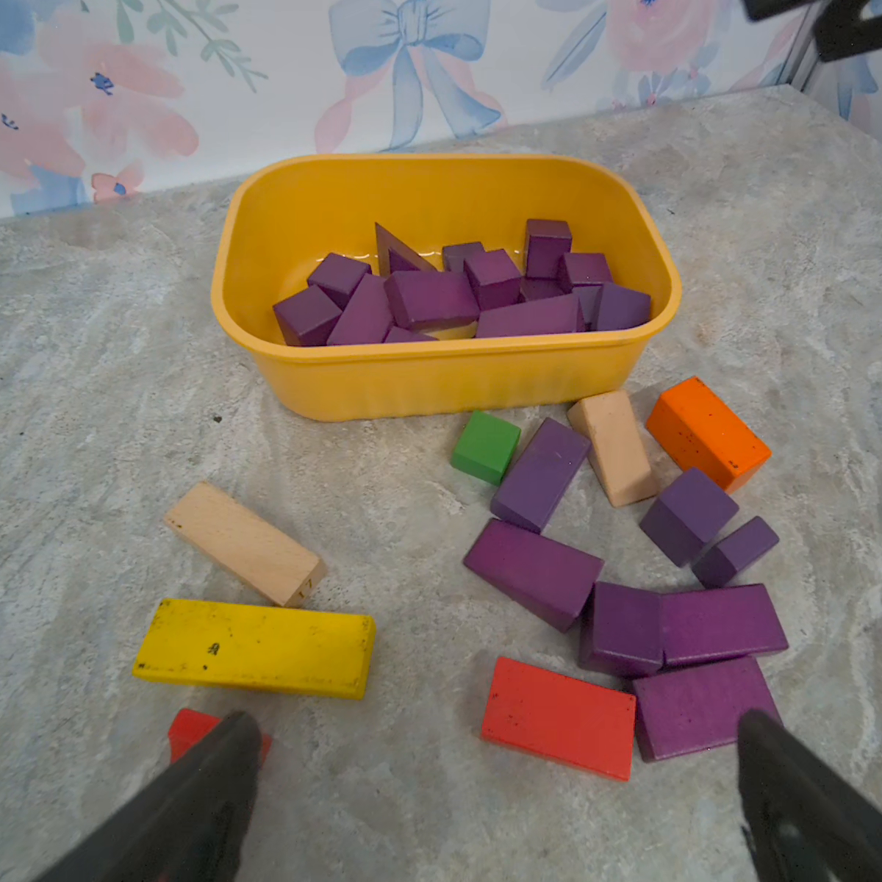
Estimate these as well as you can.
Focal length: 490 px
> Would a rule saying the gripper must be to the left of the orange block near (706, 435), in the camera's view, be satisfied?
Yes.
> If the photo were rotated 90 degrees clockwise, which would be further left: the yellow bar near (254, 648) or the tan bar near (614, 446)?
The yellow bar.
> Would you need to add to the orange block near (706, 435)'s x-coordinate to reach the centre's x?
No.
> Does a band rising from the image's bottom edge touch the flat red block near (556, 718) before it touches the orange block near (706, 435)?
Yes.
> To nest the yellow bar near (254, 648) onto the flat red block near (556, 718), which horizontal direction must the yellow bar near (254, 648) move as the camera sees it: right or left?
Right.
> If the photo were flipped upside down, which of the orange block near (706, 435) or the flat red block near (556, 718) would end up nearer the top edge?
The flat red block.
